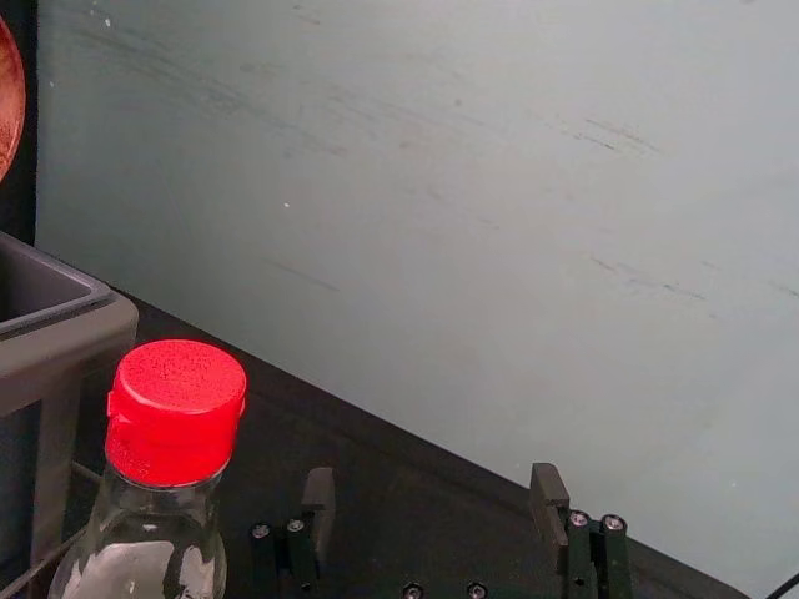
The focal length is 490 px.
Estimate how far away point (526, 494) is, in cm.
37.6
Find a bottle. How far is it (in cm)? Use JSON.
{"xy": [151, 543], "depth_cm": 12.0}
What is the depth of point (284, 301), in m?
0.730
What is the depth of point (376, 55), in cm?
58.8
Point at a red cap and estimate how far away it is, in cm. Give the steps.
Position in the image: (176, 398)
Endpoints: (173, 485), (178, 340)
Size in pixels = sqrt((178 - 173)**2 + (485 - 340)**2) = 145 px
Actual size ~ 3.3 cm
Depth = focal length * actual size / size in pixels = 490 * 3.3 / 145 = 11.2 cm
